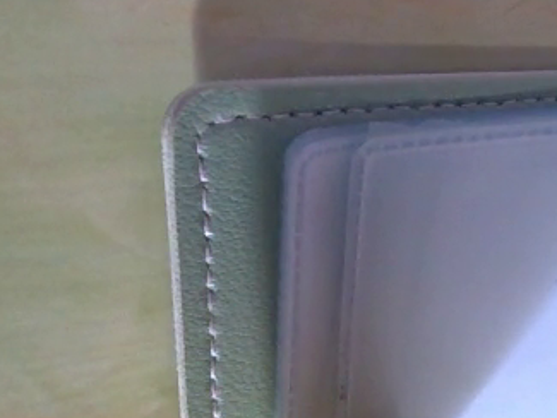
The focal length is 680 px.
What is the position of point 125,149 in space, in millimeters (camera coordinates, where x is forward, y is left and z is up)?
(73, 15, 6)

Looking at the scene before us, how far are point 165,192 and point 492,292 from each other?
43mm

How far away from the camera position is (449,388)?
0.090m

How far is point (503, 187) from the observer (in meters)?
0.081

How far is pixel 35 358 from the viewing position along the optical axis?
7.9cm

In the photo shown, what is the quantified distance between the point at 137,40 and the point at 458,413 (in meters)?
0.064

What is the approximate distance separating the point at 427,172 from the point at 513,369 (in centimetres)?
3.6

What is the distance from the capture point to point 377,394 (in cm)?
8.7

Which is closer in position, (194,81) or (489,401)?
(194,81)

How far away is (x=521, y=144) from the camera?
0.079m

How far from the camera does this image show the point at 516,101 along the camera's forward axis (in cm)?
8.3

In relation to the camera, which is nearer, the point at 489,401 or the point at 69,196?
the point at 69,196

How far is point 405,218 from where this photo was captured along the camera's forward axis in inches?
3.07

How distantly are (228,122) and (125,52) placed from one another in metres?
0.012

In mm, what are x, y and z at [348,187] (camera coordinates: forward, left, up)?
(75, -8, 2)

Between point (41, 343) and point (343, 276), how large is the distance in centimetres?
3.4

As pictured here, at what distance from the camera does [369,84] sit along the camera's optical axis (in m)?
0.077

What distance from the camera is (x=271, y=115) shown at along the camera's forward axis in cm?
7.4

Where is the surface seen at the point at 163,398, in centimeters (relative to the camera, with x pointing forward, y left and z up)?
(8.6, 1.4, -2.4)
